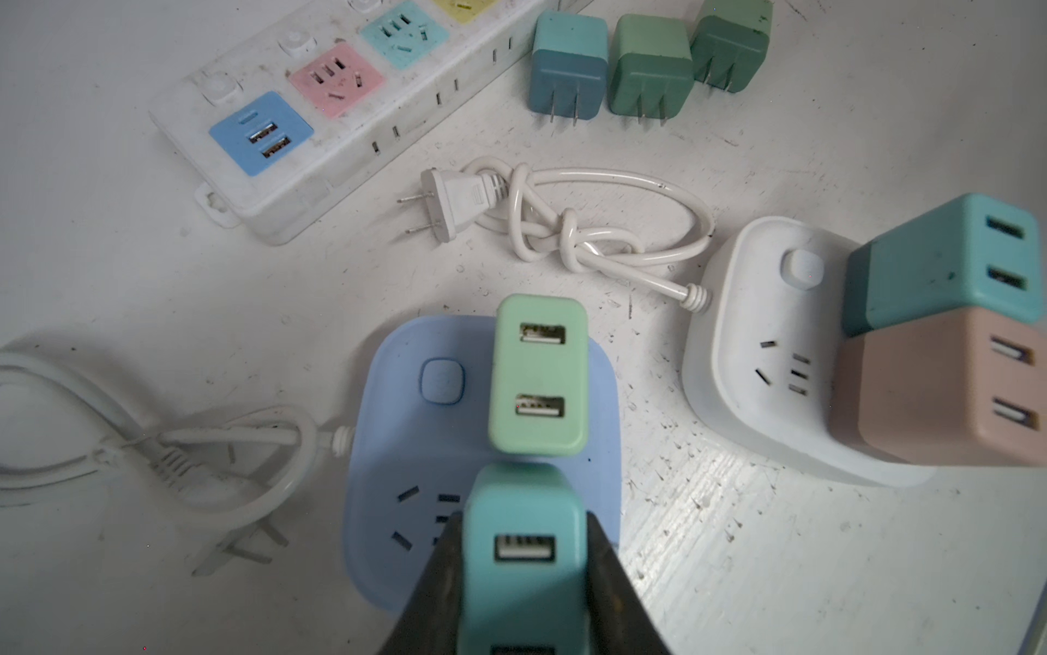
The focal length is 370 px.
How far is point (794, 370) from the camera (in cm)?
14.9
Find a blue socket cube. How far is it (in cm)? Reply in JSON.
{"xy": [397, 443], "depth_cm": 12.8}
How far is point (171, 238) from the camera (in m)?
0.181
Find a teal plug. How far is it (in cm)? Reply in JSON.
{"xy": [524, 545], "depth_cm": 7.5}
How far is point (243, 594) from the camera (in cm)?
14.2
